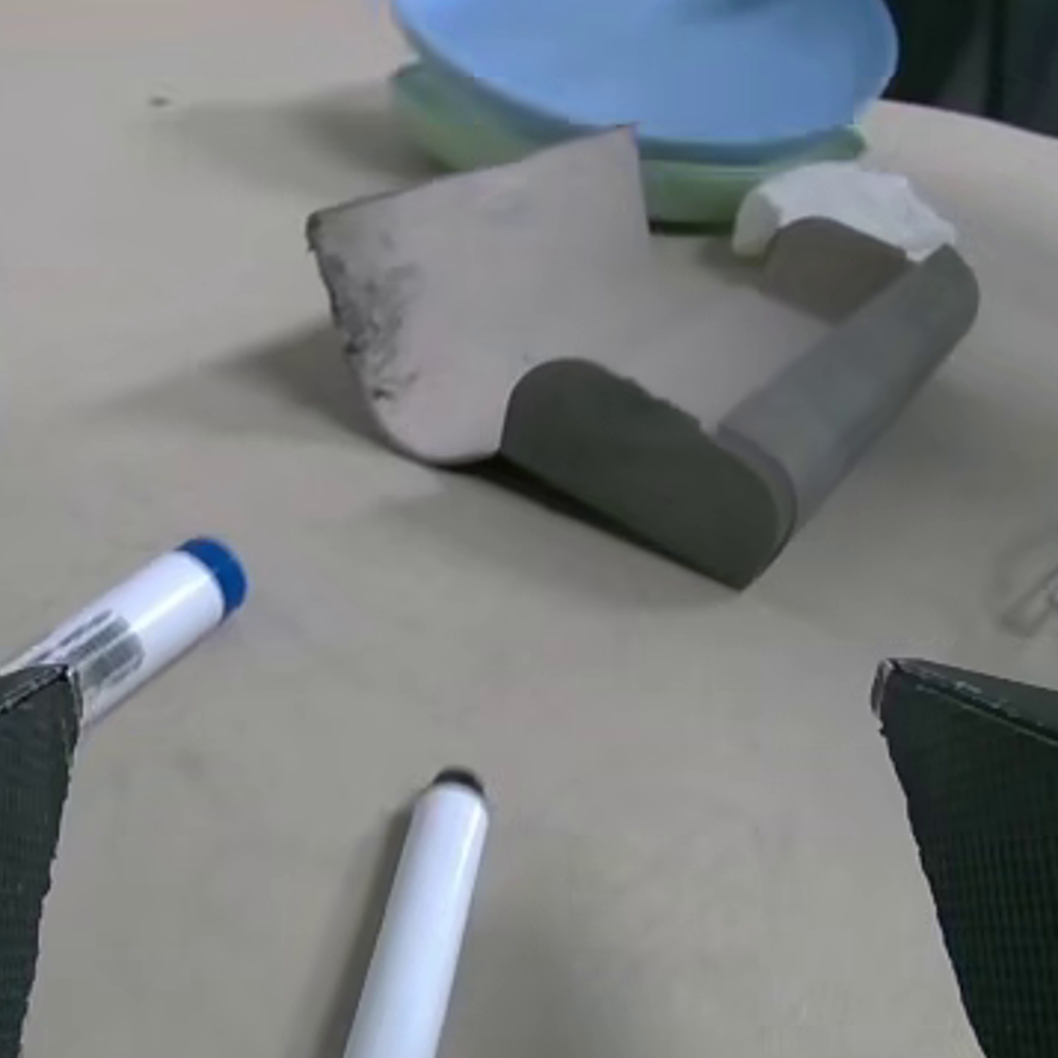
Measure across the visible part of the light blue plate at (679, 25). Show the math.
True span ~ 16.9 cm
Endpoints: (401, 25), (890, 25)
Apparent span = 890 - 401 = 489 px
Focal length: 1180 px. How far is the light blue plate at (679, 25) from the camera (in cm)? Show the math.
Distance from the camera = focal length * true span / apparent span = 1180 * 16.9 / 489 = 40.8 cm
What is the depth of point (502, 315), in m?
0.276
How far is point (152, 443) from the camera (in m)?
0.234
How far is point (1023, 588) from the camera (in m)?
0.222
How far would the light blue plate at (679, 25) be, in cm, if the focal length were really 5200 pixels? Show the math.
Distance from the camera = focal length * true span / apparent span = 5200 * 16.9 / 489 = 179.7 cm
